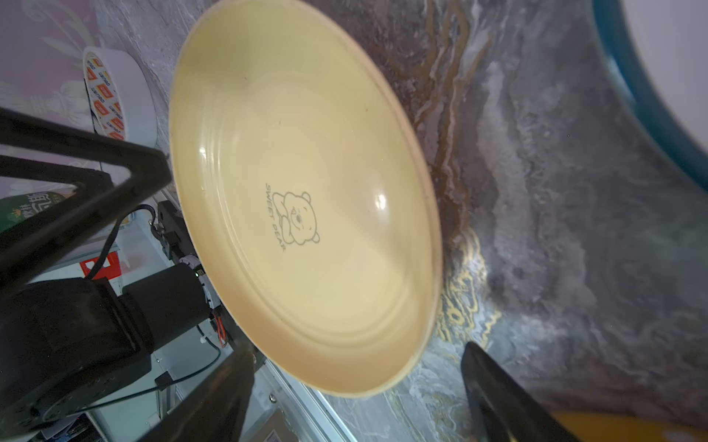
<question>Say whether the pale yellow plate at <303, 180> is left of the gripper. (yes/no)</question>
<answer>yes</answer>
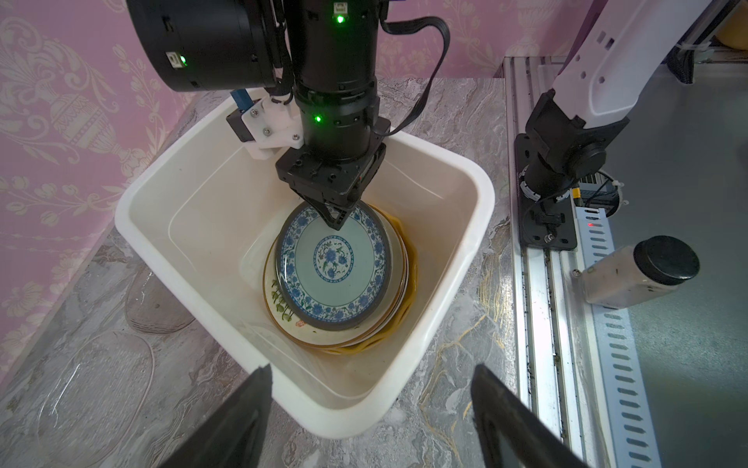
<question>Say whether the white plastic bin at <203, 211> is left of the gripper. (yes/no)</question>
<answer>yes</answer>
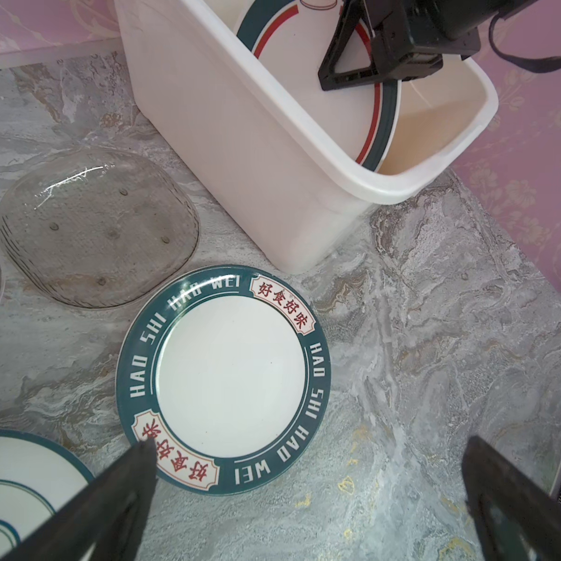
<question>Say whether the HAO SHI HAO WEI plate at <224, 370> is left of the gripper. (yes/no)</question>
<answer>yes</answer>
